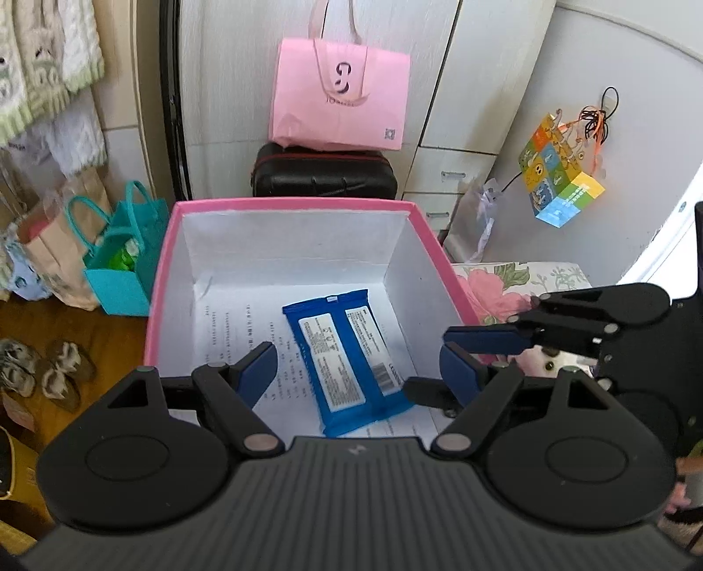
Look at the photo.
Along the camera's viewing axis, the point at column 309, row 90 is 66.3cm out.
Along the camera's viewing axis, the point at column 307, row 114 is 68.4cm out.
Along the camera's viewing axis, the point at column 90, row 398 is 72.1cm out.
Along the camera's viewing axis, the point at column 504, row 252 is 111.0cm out.
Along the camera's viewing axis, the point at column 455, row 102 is 88.5cm out.
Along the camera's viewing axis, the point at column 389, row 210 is 28.3cm out.
